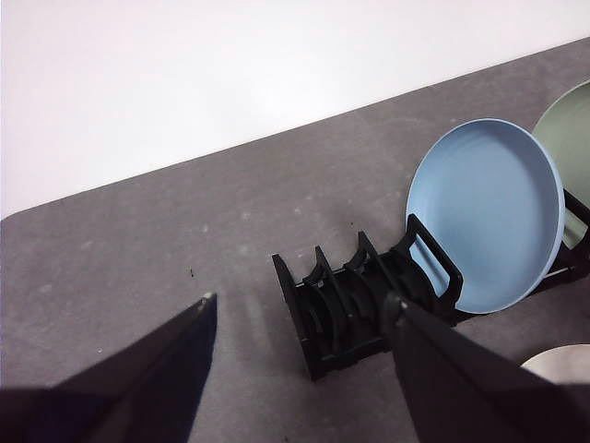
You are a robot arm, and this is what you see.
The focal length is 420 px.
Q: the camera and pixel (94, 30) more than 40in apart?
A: no
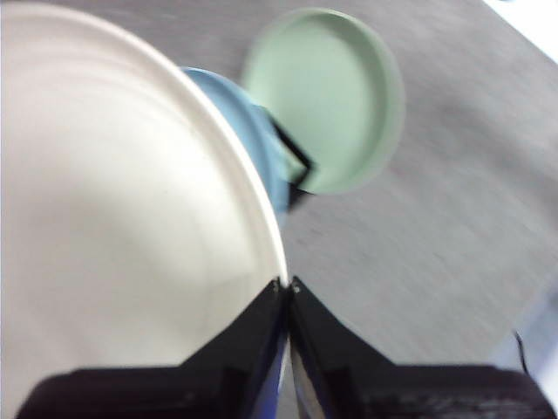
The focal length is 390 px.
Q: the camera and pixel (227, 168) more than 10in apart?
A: no
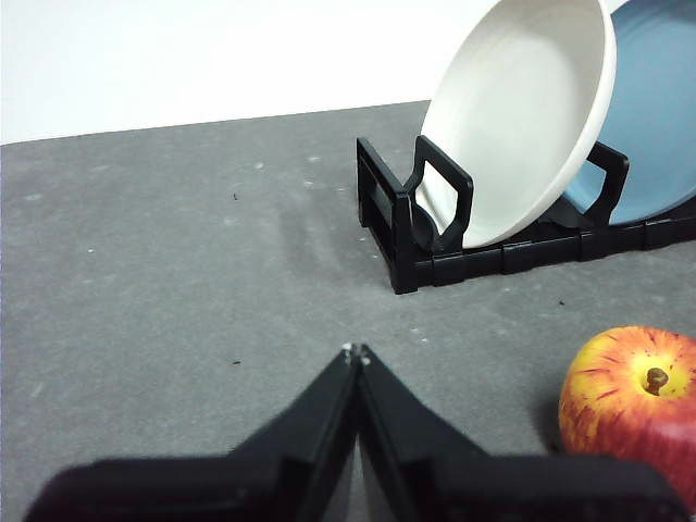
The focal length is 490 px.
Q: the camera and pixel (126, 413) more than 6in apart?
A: yes
